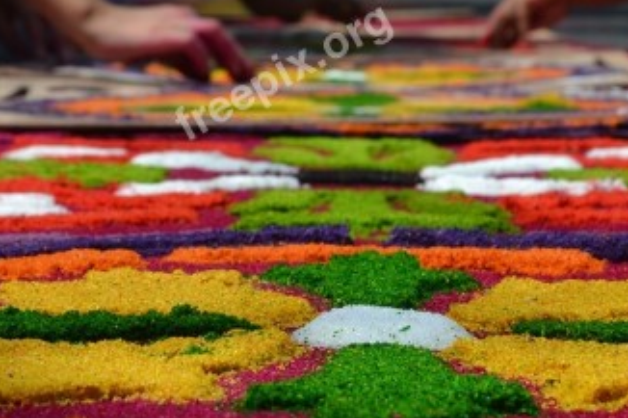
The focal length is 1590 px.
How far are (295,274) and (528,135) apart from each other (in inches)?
41.1

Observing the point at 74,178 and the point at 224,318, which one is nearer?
the point at 224,318

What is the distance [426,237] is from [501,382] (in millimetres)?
517

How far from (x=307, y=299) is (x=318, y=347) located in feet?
0.49

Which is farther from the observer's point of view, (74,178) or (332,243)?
(74,178)

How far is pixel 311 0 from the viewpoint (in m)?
3.49

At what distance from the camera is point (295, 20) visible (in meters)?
3.57

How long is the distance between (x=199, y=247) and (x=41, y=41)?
6.24 ft

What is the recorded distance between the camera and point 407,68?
3369mm

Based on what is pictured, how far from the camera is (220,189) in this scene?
72.6 inches

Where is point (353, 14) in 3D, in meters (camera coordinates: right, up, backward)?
(0.09, 0.44, -3.56)

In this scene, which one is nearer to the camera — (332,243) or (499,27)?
(332,243)

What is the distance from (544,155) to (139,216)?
687 mm

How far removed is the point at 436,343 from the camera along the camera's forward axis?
3.66 feet

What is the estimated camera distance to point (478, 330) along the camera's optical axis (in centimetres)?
117

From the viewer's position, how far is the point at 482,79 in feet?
10.1

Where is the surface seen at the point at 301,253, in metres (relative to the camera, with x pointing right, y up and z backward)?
(-0.01, -0.04, -1.44)

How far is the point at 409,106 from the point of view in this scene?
8.43 ft

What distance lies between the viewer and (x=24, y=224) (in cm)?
162

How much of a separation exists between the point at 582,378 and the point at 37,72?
2.10 meters

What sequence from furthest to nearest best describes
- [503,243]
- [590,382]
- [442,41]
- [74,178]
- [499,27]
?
1. [442,41]
2. [499,27]
3. [74,178]
4. [503,243]
5. [590,382]

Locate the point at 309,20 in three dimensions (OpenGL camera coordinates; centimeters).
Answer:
(-1, 57, -477)

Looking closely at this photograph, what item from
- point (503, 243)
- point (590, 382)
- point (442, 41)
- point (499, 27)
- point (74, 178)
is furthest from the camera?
point (442, 41)
